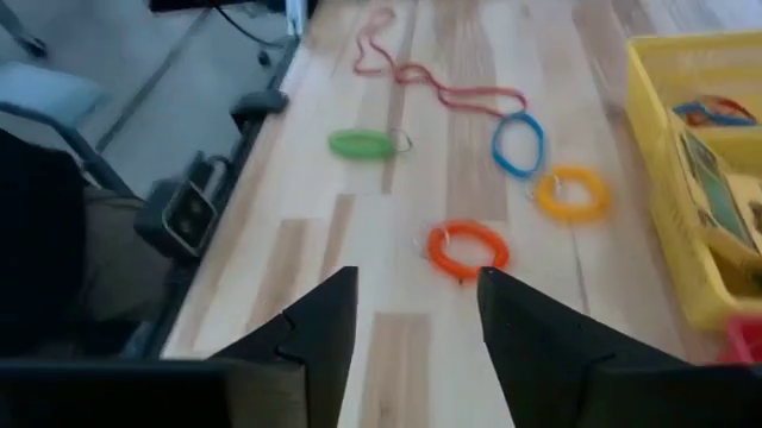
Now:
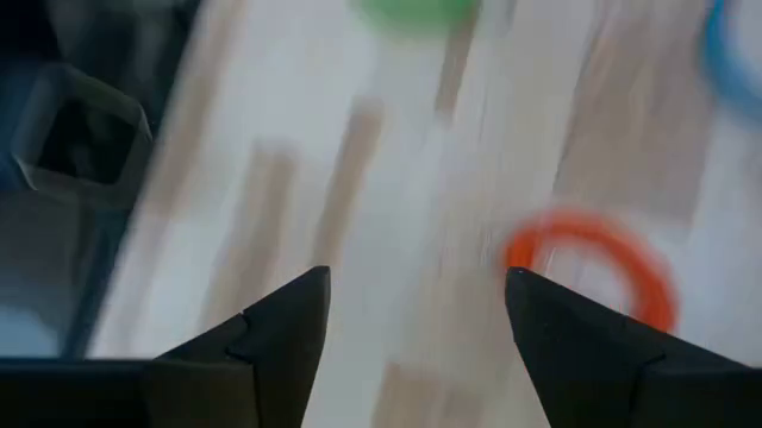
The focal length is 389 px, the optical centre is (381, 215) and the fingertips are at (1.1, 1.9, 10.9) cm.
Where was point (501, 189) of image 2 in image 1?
[421, 217]
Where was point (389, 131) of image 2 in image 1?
[359, 204]
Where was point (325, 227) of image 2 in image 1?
[328, 251]
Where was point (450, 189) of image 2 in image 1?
[395, 223]
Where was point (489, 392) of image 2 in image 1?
[433, 316]
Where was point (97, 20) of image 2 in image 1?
[196, 165]
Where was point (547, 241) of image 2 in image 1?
[447, 235]
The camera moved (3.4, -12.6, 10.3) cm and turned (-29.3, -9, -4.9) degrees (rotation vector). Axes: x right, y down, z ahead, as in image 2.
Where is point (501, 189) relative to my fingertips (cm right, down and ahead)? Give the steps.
Same point in image 1: (421, 217)
Lens distortion: small
Corrected for the turn = (421, 217) rotated by (29.3, 9, 4.9) degrees = (505, 3)
Parallax in y = 3 - 189 = -186 px
Pixels from centre = 3 - 215 = -212 px
Depth = (focal length * move down - pixels from centre * move ahead) / parallax = (389 * (-12.6) - (-212) * 10.3) / (-186) = (-4901.4 - (-2183.6)) / (-186) = -2717.8 / (-186) = 14.6 cm
Right of the camera = (x - centre x) * depth / focal length = (501 - 381) * 14.6 / 389 = 4.5 cm
Down from the camera = (y - centre y) * depth / focal length = (189 - 215) * 14.6 / 389 = -1.0 cm
From the fingertips = (right, down, depth) - fingertips = (4.5, -1.0, 14.6) - (1.1, 1.9, 10.9) = (3.4, -2.9, 3.7) cm
Would closing now pinch that exact spot? no
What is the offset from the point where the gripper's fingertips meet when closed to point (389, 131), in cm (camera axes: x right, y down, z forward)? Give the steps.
Same point in image 1: (359, 204)
Lens distortion: small
Corrected for the turn = (359, 204) rotated by (29.3, 9, 4.9) degrees = (434, -18)
Parallax in y = -18 - 131 = -149 px
Pixels from centre = -18 - 215 = -233 px
Depth = (focal length * move down - pixels from centre * move ahead) / parallax = (389 * (-12.6) - (-233) * 10.3) / (-149) = (-4901.4 - (-2399.9)) / (-149) = -2501.5 / (-149) = 16.8 cm
Right of the camera = (x - centre x) * depth / focal length = (389 - 381) * 16.8 / 389 = 0.3 cm
Down from the camera = (y - centre y) * depth / focal length = (131 - 215) * 16.8 / 389 = -3.6 cm
From the fingertips = (right, down, depth) - fingertips = (0.3, -3.6, 16.8) - (1.1, 1.9, 10.9) = (-0.8, -5.5, 5.9) cm
Would closing now pinch that exact spot? no
